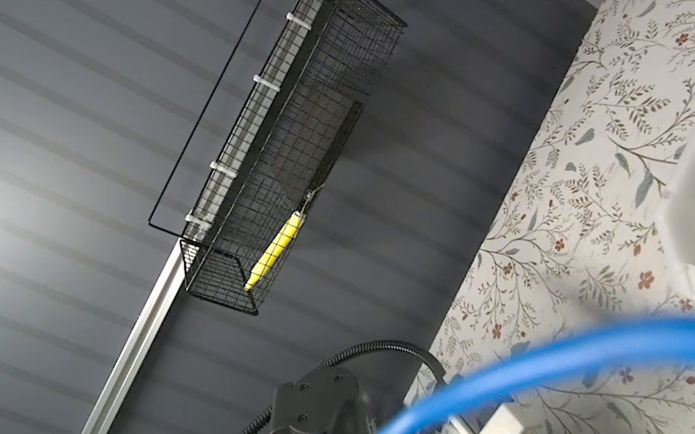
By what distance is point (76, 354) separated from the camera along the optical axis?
731 mm

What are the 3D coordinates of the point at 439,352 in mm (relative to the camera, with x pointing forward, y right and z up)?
(719, 131, -174)

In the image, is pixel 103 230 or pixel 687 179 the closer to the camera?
pixel 687 179

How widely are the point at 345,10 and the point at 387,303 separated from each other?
417 mm

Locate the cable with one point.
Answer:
(648, 339)

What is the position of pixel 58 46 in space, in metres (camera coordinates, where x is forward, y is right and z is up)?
(0.630, -0.368, 0.207)

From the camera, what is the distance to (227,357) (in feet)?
2.520

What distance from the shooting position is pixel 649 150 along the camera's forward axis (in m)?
0.487

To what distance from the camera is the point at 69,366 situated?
28.89 inches

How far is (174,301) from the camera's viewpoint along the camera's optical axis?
73.3 cm

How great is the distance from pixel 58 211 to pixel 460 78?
1.912ft

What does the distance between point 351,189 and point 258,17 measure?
0.262 m

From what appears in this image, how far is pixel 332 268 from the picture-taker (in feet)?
2.491

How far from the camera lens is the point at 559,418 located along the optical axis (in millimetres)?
477

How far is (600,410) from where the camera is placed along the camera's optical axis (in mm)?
439

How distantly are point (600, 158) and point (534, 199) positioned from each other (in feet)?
0.365

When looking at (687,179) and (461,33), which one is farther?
(461,33)
